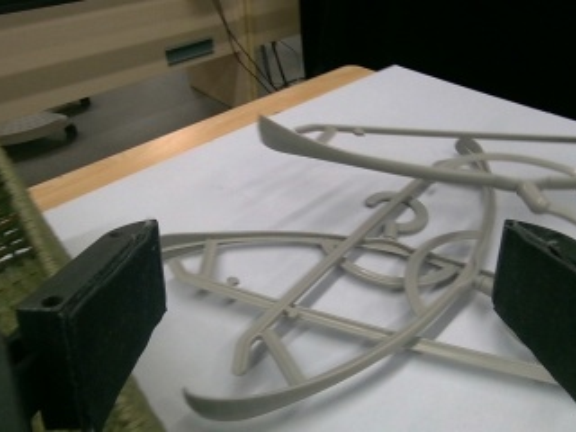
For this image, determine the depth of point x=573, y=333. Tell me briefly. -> Relative to the camera, point x=573, y=333 sits at a depth of 2.9 inches.
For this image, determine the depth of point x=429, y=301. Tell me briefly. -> Relative to the camera, point x=429, y=301 sits at a depth of 12.3 inches.
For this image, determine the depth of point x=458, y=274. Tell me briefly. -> Relative to the camera, point x=458, y=274 sits at a depth of 12.9 inches.
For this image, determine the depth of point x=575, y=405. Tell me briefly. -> Relative to the camera, point x=575, y=405 sits at a depth of 9.7 inches.
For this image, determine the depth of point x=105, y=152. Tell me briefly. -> Relative to the camera, point x=105, y=152 sits at a depth of 64.4 inches.
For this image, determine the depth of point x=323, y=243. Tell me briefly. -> Relative to the camera, point x=323, y=243 sits at a depth of 13.9 inches.
